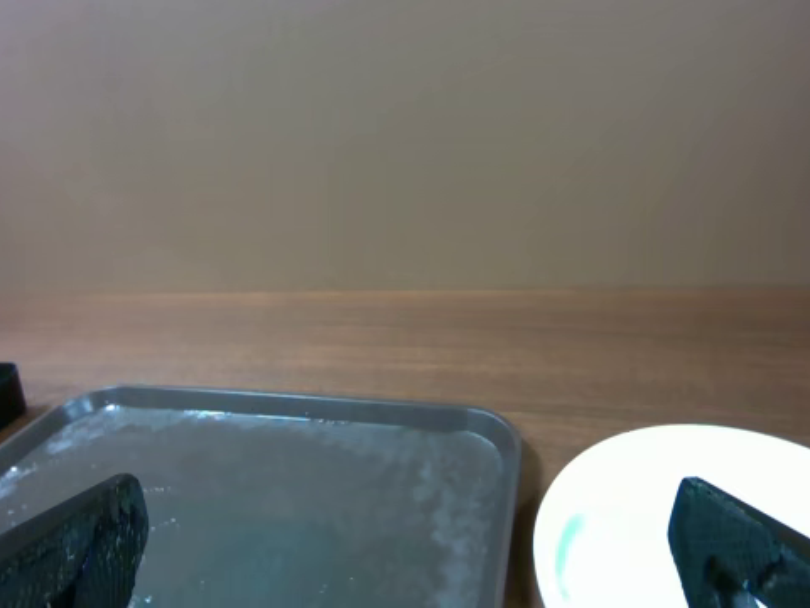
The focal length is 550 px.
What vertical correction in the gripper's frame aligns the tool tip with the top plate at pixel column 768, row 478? down 14.7cm
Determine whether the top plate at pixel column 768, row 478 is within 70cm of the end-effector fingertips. yes
